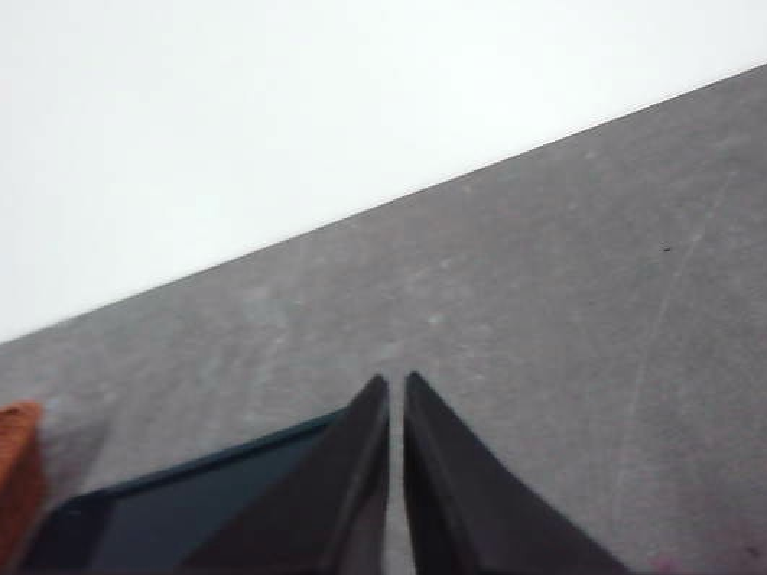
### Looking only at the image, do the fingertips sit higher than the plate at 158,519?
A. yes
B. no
A.

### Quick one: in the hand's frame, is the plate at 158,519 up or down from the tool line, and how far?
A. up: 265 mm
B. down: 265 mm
B.

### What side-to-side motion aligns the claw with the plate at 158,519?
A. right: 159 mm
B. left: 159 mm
B.

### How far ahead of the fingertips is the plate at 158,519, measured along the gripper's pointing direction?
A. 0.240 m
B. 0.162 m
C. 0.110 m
A.

